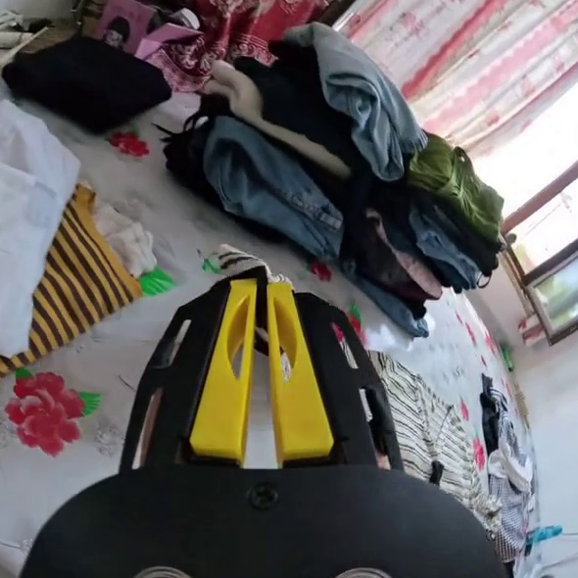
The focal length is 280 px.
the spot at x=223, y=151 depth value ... 418 mm
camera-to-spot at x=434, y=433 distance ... 620 mm
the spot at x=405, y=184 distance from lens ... 552 mm
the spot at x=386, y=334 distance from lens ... 702 mm
